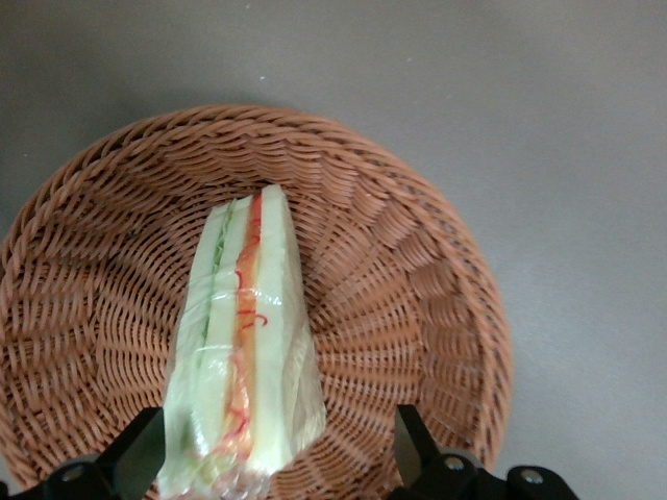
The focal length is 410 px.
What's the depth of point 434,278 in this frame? Approximately 225 mm
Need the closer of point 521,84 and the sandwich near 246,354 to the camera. The sandwich near 246,354
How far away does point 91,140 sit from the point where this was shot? Approximately 256 mm
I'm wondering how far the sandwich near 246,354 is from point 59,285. Approximately 151 mm
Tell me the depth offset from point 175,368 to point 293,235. Approximately 55 mm
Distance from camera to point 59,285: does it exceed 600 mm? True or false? False
